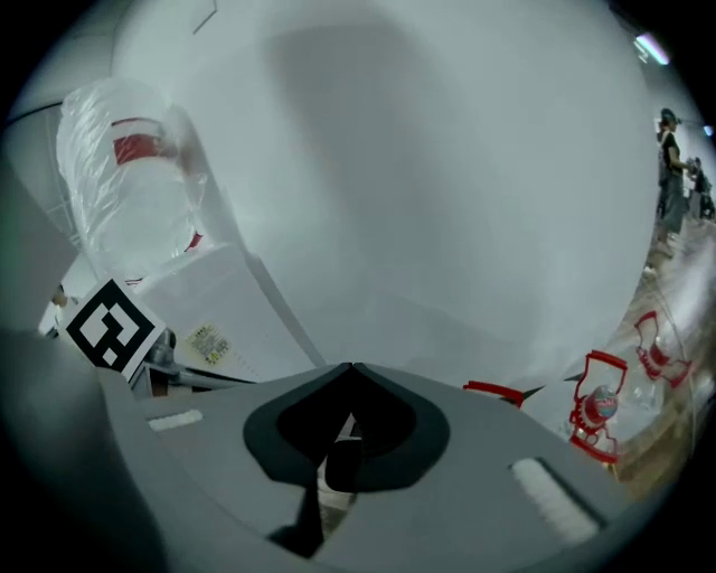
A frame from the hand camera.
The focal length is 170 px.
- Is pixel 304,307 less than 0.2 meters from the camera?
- no
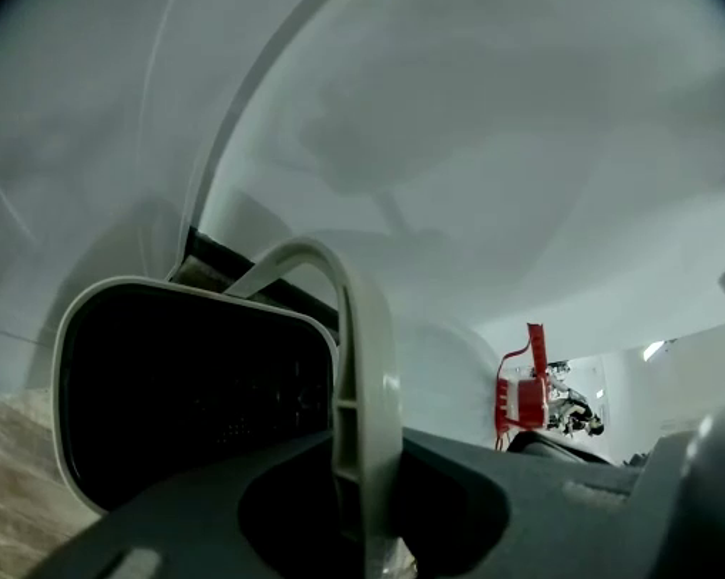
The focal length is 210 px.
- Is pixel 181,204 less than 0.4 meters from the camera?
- yes
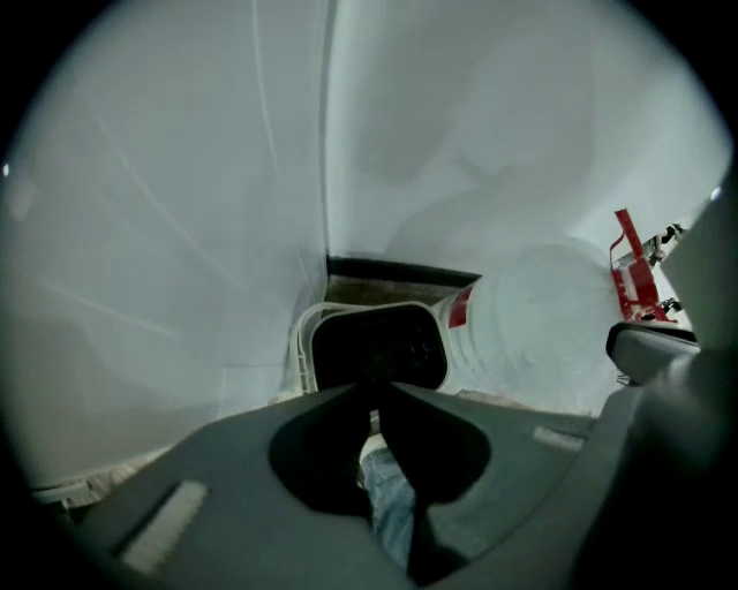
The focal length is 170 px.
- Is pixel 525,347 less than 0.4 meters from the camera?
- yes
